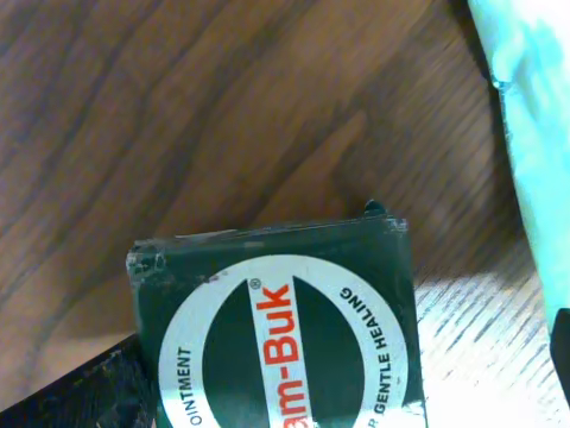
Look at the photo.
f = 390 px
Does the hand have to go higher or lower in its camera image to point at the dark green Zam-Buk box at (277, 304)?
Answer: up
Would the gripper have to move left or right to meet the dark green Zam-Buk box at (277, 304)?
Answer: left
